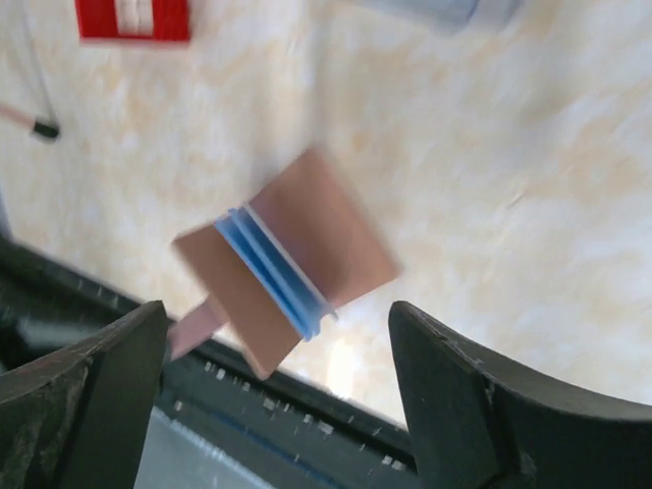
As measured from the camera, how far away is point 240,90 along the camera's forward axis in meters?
0.32

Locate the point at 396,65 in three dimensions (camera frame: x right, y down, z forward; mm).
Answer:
(39, -101, 254)

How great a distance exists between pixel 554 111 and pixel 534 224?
5.8cm

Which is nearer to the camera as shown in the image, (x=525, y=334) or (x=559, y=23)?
(x=559, y=23)

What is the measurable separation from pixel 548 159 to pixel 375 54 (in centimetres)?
11.0

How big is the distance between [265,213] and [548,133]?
19.6cm

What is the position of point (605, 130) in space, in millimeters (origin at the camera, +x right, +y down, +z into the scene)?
(129, -53, 214)

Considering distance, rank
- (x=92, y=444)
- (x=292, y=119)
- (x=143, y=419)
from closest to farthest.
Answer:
(x=92, y=444) → (x=143, y=419) → (x=292, y=119)

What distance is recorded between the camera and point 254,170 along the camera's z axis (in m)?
0.33

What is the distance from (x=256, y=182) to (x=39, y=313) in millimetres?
179

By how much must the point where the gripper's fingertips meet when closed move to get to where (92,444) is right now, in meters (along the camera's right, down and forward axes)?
(-0.032, 0.020, -0.061)

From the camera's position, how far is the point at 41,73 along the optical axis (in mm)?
450

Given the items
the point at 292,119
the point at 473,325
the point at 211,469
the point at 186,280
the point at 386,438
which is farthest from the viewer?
the point at 211,469

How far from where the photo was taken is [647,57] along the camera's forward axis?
0.20 m

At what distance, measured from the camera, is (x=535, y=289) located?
0.833ft

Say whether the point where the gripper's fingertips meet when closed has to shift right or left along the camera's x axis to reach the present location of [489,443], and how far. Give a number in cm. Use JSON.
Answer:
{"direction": "right", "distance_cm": 4.5}

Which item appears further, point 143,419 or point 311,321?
point 311,321

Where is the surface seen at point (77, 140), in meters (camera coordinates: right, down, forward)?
(-0.267, -0.112, 0.452)

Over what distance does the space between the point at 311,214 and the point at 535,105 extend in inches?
6.09

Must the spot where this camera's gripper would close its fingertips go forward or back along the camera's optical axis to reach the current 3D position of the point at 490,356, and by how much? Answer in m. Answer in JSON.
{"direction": "back", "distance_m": 0.047}

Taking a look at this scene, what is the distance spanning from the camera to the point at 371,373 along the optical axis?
0.34m

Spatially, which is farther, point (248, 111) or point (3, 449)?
point (248, 111)

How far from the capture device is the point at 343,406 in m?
0.37

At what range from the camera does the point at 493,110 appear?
235mm

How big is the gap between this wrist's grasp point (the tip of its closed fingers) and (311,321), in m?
0.12

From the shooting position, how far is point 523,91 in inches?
8.89

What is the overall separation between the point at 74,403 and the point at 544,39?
238 millimetres
